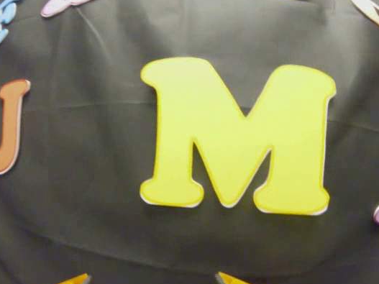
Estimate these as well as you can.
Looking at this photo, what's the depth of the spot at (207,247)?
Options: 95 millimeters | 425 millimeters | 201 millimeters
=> 425 millimeters
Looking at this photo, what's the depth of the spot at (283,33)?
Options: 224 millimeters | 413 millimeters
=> 413 millimeters
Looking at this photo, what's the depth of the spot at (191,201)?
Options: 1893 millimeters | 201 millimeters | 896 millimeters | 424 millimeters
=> 424 millimeters
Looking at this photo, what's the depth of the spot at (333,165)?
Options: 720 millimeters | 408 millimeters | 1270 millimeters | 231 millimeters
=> 408 millimeters
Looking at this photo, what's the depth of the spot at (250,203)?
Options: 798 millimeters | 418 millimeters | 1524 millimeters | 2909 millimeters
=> 418 millimeters
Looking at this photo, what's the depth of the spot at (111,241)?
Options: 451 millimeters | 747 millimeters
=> 451 millimeters
